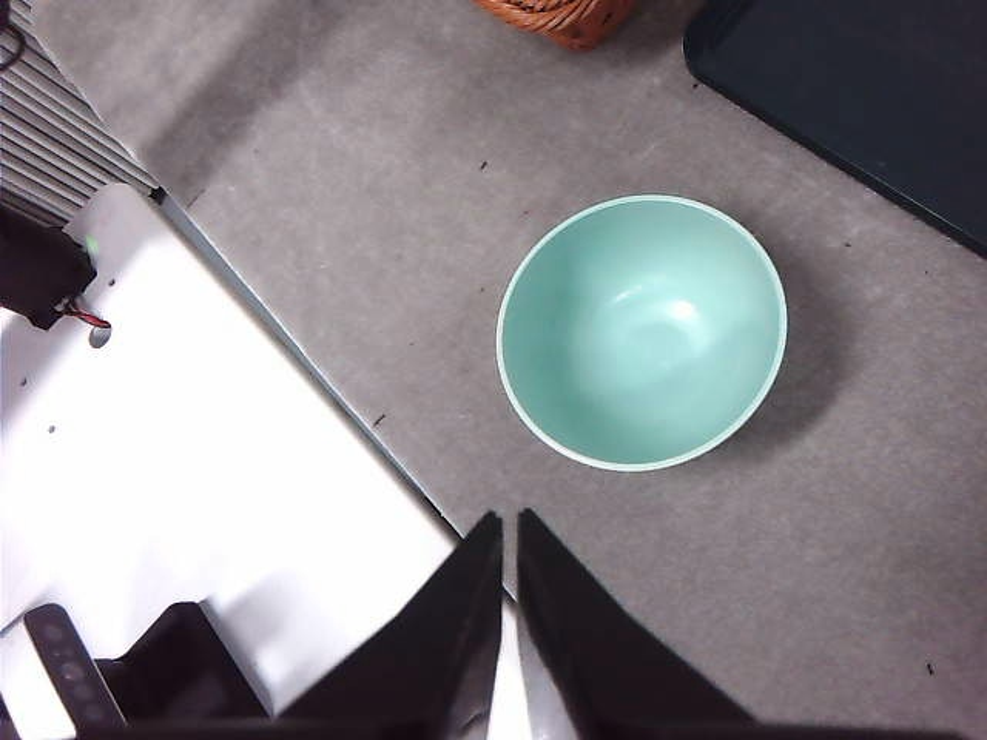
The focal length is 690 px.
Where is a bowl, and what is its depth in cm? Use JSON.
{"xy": [643, 330], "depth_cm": 33.8}
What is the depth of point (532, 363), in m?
0.32
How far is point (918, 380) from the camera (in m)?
0.30
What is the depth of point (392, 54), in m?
0.45
